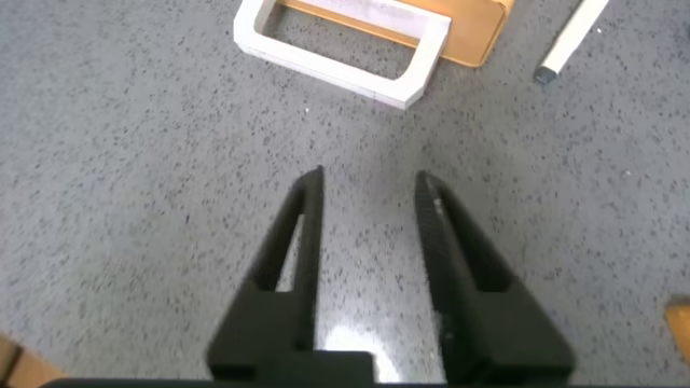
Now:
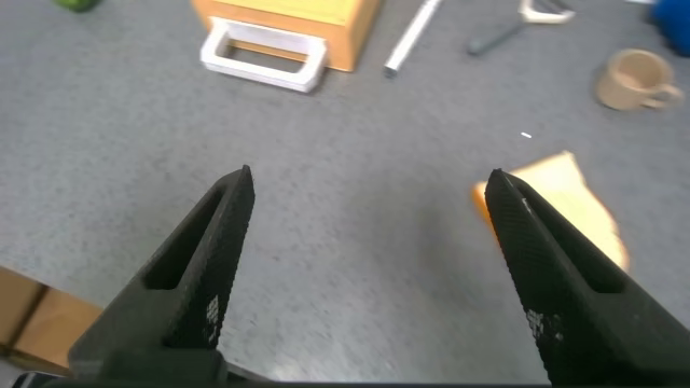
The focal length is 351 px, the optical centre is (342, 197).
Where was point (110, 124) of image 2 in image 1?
[105, 124]
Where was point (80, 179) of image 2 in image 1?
[70, 208]
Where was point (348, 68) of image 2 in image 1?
[476, 62]
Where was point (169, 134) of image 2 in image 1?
[189, 149]
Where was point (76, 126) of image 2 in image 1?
[59, 123]
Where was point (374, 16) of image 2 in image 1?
out of view
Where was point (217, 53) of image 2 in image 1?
[258, 26]
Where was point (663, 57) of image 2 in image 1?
out of view
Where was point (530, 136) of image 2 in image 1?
out of view
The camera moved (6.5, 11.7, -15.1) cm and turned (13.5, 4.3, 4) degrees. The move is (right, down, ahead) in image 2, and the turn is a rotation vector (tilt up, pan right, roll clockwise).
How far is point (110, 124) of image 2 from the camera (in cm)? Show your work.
In image 1: (105, 124)
Lens distortion: small
With the camera's turn undone = (105, 124) rotated by (-13.5, -4.3, -4) degrees = (67, 224)
Shift in y = 224 - 124 = 100 px
Pixels from centre = 224 - 197 = 27 px
Depth = (focal length * move down - pixels from centre * move ahead) / shift = (351 * 11.7 - 27 * (-15.1)) / 100 = (4106.7 - (-407.7)) / 100 = 4514.4 / 100 = 45.1 cm
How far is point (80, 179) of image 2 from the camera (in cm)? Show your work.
In image 1: (70, 208)
Lens distortion: small
With the camera's turn undone = (70, 208) rotated by (-13.5, -4.3, -4) degrees = (16, 319)
Shift in y = 319 - 179 = 140 px
Pixels from centre = 319 - 197 = 122 px
Depth = (focal length * move down - pixels from centre * move ahead) / shift = (351 * 11.7 - 122 * (-15.1)) / 140 = (4106.7 - (-1842.2)) / 140 = 5948.9 / 140 = 42.5 cm
